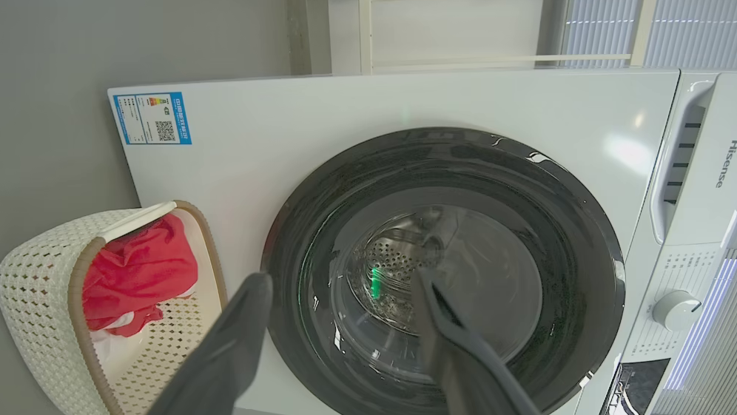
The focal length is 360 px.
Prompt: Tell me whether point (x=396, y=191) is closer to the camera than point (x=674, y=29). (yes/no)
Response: Yes.

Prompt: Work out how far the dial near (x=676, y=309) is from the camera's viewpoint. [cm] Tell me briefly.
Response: The camera is 44.8 centimeters from the dial near (x=676, y=309).

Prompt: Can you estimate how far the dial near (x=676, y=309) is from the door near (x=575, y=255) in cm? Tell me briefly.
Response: The distance is about 16.2 centimeters.

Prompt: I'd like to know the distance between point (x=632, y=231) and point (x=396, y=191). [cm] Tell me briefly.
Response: Close to 27.1 centimeters.

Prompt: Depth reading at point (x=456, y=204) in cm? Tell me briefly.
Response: The depth is 44.1 centimeters.

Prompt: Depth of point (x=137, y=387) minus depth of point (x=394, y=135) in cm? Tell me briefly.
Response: Roughly 6.6 centimeters farther from the camera.

